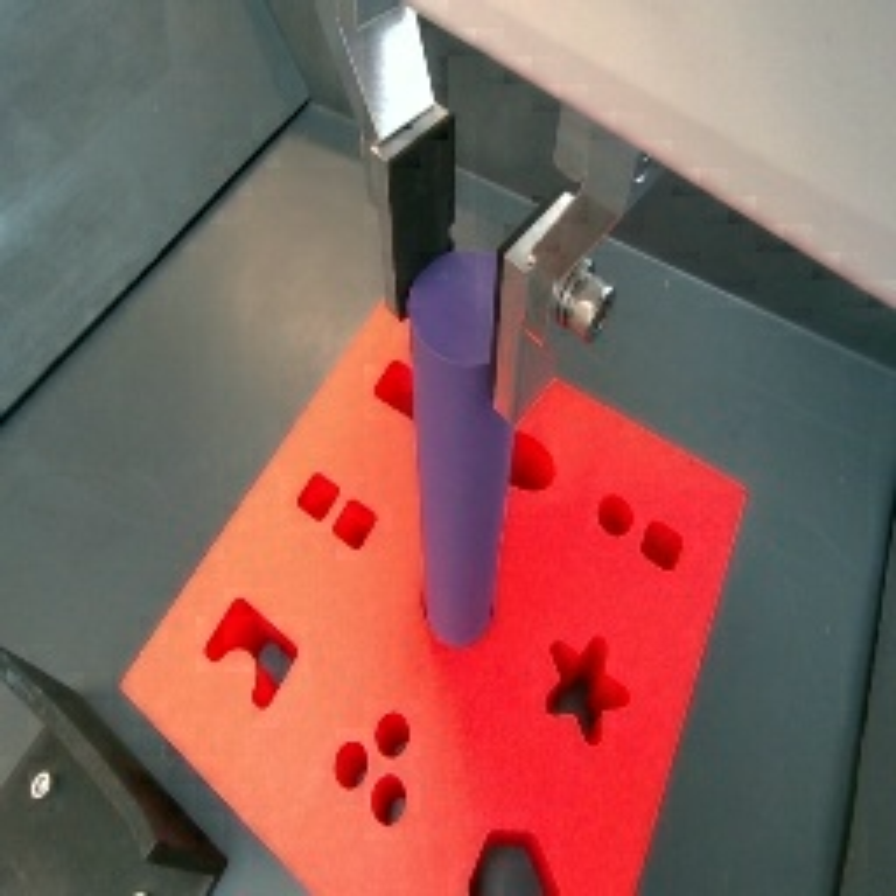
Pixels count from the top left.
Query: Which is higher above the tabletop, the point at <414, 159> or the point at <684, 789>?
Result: The point at <414, 159>
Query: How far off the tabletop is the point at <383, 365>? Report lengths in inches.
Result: 1.9 in
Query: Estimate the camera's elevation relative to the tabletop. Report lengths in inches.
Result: 11.8 in
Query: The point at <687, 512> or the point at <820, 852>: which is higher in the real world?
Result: The point at <687, 512>
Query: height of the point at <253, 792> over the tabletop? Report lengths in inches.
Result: 2.0 in
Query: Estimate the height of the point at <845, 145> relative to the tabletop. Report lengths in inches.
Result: 10.4 in
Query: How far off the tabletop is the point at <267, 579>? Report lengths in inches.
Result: 1.9 in
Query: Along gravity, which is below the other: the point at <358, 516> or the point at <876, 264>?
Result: The point at <358, 516>
